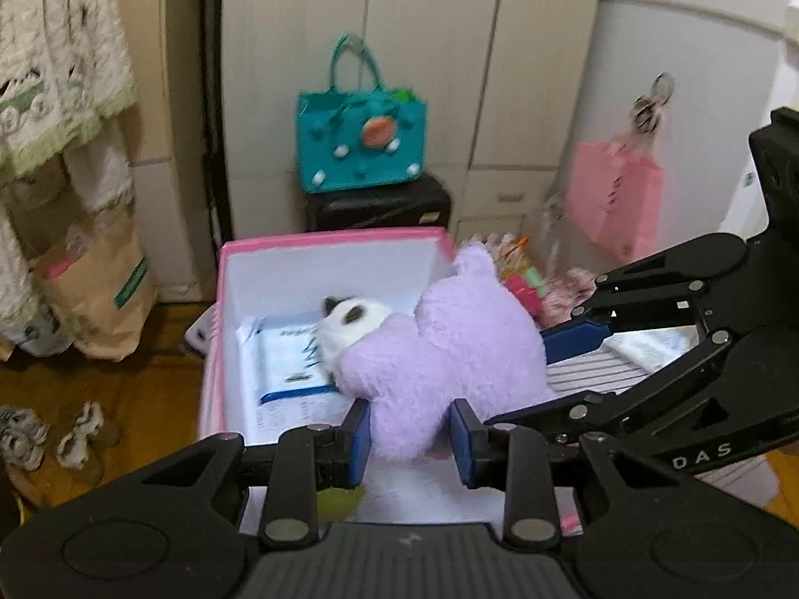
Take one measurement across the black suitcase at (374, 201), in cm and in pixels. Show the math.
Actual size ≈ 35.8 cm
Edge pixels: (305, 203), (451, 200)
Apparent size = √((451 - 305)² + (203 - 200)²) = 146 px
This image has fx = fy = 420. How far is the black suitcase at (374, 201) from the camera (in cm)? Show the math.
Depth = focal length × actual size / apparent size = 420 × 35.8 / 146 = 103.0 cm
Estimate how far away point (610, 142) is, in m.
1.02
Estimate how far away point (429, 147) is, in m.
1.14
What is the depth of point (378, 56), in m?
0.92
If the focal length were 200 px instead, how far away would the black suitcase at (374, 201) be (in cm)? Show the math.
Depth = focal length × actual size / apparent size = 200 × 35.8 / 146 = 49.0 cm
